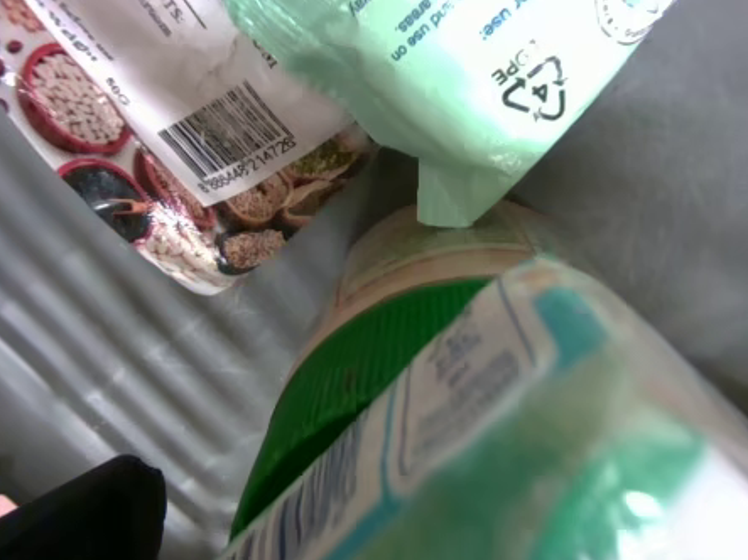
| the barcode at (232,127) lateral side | left |
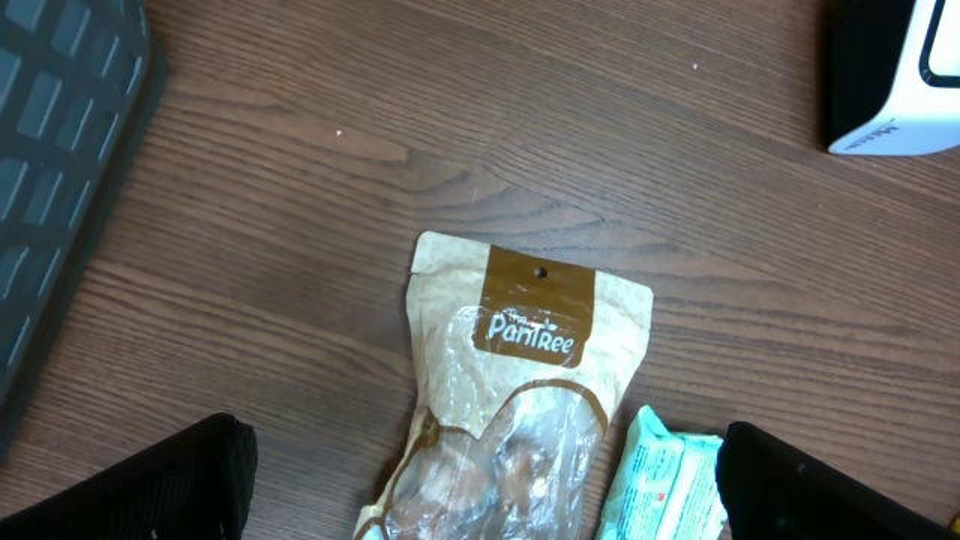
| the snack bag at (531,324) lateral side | right |
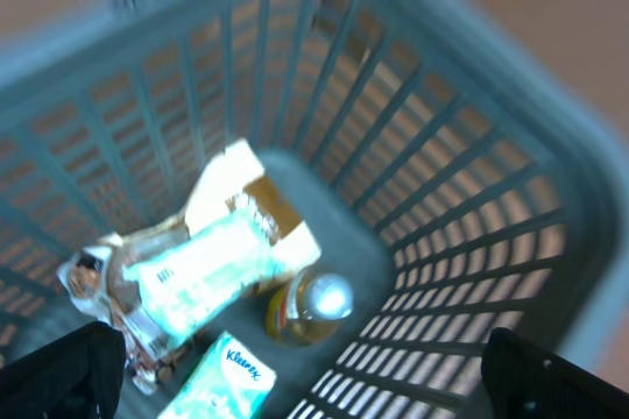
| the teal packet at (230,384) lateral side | left |
